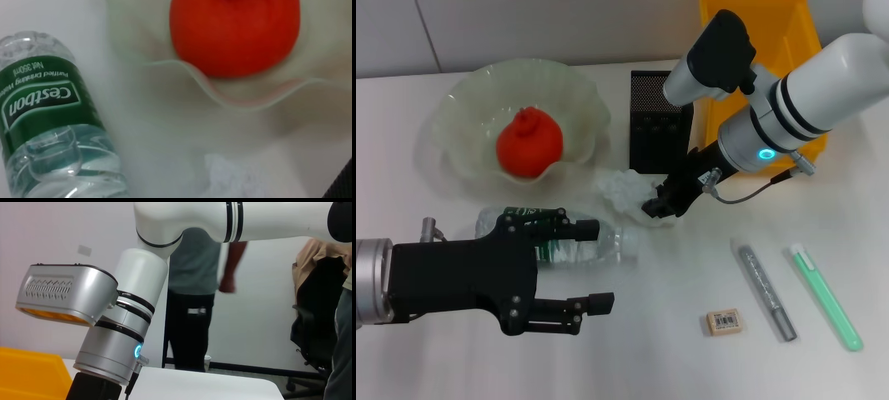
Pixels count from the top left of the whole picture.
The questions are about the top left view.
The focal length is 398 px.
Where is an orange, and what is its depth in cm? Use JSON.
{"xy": [235, 13], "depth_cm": 24.8}
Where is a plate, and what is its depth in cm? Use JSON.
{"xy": [148, 37], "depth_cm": 28.9}
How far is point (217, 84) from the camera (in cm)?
27.6
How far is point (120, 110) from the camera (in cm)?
28.0
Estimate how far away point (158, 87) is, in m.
0.287
